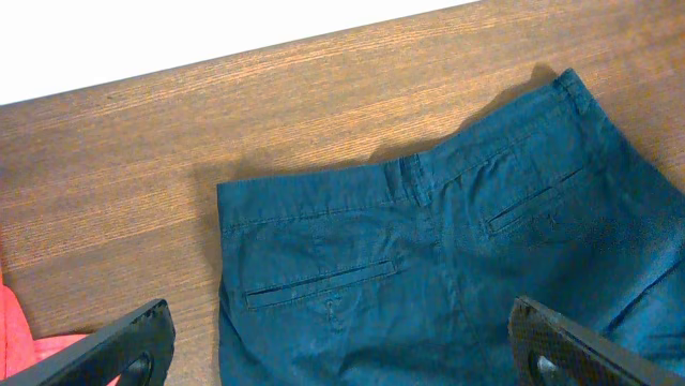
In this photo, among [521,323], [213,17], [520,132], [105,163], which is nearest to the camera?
[521,323]

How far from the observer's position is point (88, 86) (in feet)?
1.076

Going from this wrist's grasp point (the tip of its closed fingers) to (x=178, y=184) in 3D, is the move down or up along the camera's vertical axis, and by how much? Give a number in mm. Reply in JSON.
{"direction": "up", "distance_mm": 42}

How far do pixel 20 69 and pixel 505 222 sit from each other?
1.508 ft

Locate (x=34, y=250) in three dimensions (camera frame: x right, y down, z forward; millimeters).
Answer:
(-271, 49, 302)

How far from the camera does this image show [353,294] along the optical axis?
0.326m

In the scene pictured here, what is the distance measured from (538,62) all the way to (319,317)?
1.216ft

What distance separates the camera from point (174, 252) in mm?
317

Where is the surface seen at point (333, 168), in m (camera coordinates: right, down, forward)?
(-0.010, -0.025, 0.348)

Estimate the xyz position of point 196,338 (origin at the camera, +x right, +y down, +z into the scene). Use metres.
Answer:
(-0.131, 0.128, 0.308)

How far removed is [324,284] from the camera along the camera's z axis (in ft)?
1.060

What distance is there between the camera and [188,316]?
0.310 metres

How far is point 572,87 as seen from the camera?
15.08 inches

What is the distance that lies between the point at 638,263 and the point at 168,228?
0.460m

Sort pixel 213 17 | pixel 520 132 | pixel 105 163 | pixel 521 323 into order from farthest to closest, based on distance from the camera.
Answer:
pixel 520 132
pixel 105 163
pixel 213 17
pixel 521 323

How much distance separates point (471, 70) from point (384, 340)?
29.9cm

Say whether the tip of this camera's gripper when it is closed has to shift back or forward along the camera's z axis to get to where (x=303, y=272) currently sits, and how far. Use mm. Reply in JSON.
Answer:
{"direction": "forward", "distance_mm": 226}

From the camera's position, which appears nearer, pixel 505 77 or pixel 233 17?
pixel 233 17

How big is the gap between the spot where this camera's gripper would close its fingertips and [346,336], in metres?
0.243

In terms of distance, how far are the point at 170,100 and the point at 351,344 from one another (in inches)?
11.39

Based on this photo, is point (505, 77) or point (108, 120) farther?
point (505, 77)

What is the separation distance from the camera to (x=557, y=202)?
0.369 m

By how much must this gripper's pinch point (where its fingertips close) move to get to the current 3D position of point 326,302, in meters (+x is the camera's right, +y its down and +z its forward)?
(-0.014, 0.066, 0.225)

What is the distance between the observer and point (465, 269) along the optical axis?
1.137 ft

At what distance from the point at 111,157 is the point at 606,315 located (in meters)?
0.495

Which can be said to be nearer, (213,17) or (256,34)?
(213,17)

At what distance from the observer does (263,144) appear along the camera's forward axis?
34.2cm
